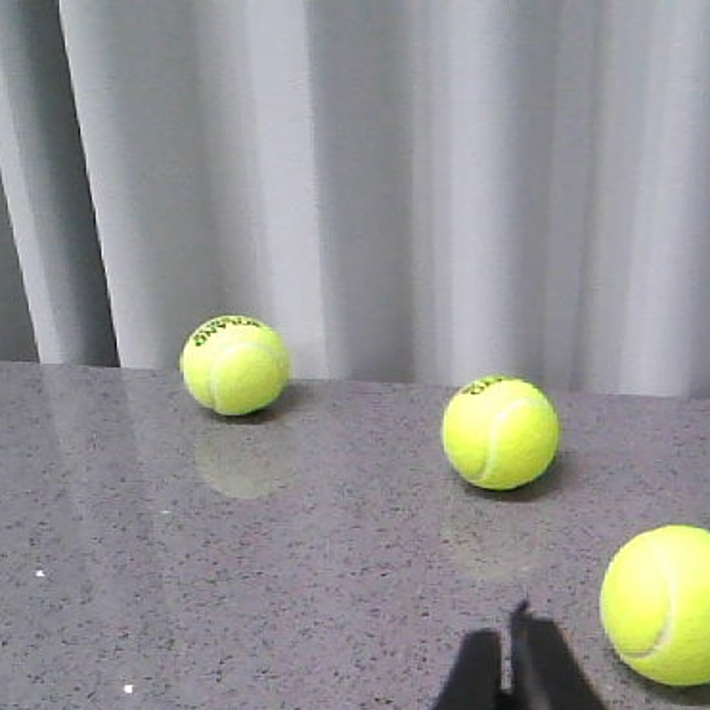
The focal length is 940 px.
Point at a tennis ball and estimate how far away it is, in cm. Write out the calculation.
Position in the image: (682, 594)
Edge pixels: (681, 525), (681, 686)
Span in the image = 686 - 525 = 161 px
True span ~ 6.5 cm
Depth = focal length * true span / span in the image = 940 * 6.5 / 161 = 38.0 cm
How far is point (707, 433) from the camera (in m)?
0.630
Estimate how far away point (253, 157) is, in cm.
65.6
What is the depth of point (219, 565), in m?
0.480
